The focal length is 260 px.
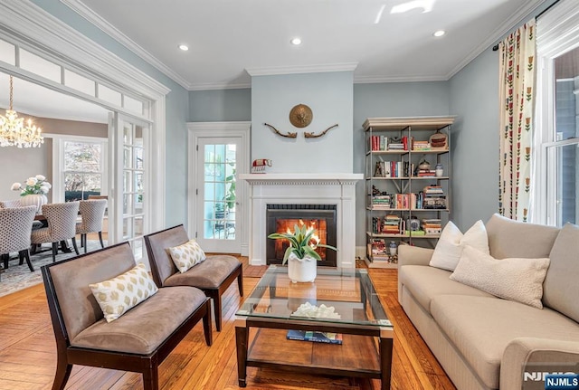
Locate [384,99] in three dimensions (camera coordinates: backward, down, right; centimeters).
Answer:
(-407, -148, 148)

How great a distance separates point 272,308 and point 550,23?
10.5 feet

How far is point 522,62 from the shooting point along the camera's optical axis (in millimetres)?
2363

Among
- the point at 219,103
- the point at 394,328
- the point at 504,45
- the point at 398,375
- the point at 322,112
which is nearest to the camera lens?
the point at 398,375

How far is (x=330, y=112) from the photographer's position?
3666 mm

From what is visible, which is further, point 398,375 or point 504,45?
point 504,45

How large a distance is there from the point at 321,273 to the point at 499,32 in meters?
3.14

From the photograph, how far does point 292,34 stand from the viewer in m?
2.88

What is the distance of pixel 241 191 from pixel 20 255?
10.5 feet

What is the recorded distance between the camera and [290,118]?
371 cm

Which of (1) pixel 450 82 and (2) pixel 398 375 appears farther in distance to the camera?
(1) pixel 450 82

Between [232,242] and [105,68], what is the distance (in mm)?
2842

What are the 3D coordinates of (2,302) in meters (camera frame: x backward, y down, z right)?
(-2.63, 1.08, -2.87)

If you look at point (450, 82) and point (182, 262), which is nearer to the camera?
point (182, 262)

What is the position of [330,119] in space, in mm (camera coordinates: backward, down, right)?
(-3664, -1046, 573)

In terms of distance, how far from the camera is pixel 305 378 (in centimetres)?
159

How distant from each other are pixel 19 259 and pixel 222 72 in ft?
13.4

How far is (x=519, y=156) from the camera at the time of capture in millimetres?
2377

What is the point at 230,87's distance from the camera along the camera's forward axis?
169 inches

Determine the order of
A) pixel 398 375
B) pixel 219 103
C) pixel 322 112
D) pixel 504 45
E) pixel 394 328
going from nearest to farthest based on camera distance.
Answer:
pixel 398 375 → pixel 394 328 → pixel 504 45 → pixel 322 112 → pixel 219 103

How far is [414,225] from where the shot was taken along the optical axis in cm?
379

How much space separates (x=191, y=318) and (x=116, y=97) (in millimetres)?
2957

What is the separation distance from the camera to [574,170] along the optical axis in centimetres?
215
